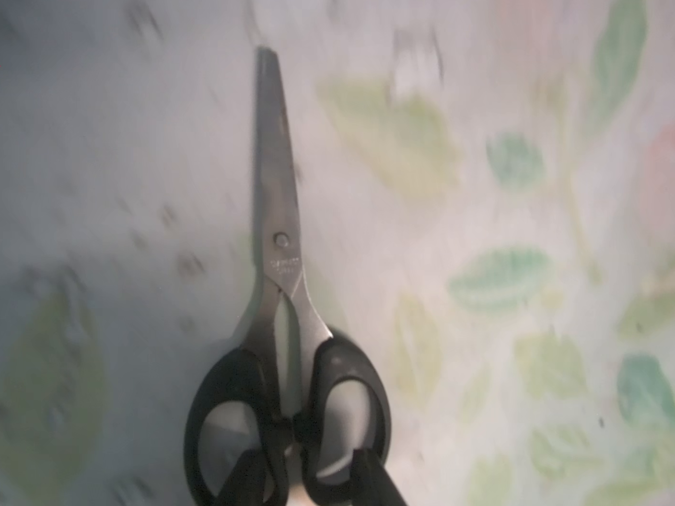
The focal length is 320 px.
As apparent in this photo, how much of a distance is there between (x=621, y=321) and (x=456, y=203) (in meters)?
0.08

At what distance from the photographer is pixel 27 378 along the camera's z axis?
69 mm

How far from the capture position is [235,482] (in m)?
0.07

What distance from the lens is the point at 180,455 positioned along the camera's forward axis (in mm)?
83

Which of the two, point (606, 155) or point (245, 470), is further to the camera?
point (606, 155)

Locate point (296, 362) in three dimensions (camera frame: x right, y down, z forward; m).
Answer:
(-0.012, 0.029, 0.088)

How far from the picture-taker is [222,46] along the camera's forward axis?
0.07 meters

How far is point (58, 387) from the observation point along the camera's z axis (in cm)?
7.1

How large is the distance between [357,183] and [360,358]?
4.5 centimetres

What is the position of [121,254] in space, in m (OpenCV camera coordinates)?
(-0.051, 0.000, 0.071)

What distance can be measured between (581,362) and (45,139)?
0.556ft

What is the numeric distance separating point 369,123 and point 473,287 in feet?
0.18

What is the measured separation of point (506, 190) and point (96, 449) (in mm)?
131

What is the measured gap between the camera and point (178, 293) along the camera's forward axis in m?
0.08

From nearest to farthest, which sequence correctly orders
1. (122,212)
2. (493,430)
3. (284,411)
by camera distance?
(122,212), (284,411), (493,430)

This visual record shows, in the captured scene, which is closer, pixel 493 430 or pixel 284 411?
pixel 284 411

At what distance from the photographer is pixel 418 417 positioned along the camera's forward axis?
0.344ft

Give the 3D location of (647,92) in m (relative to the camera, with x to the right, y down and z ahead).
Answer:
(0.091, -0.044, 0.107)

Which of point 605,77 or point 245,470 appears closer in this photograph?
point 245,470

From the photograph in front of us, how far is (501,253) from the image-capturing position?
10.3 cm

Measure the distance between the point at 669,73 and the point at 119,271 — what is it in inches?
6.40

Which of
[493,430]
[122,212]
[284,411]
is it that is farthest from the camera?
[493,430]

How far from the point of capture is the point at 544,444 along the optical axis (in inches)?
4.90
